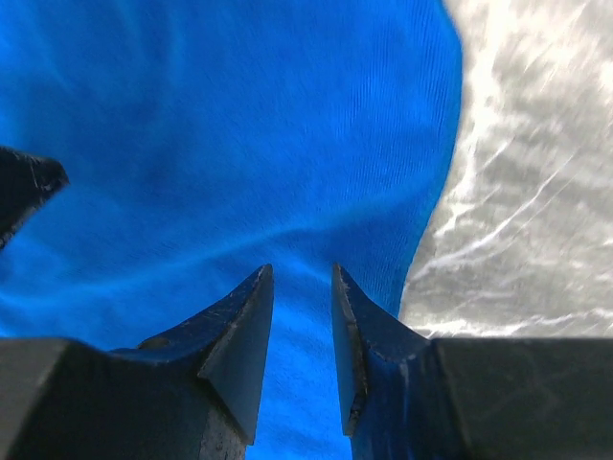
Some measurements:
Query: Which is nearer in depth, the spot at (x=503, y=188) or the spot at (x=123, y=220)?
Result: The spot at (x=503, y=188).
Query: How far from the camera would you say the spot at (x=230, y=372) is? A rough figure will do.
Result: 0.08 meters.
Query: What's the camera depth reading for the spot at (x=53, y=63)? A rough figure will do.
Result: 0.19 meters.
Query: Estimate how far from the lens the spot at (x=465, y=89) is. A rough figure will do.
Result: 0.15 meters.
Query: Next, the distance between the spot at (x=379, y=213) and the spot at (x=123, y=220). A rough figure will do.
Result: 0.14 meters.
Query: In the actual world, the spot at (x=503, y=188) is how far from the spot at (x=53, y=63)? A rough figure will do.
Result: 0.23 meters.
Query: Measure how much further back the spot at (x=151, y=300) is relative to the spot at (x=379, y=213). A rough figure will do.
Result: 0.05 meters.
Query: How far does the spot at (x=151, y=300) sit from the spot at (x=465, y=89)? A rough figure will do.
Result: 0.20 meters.
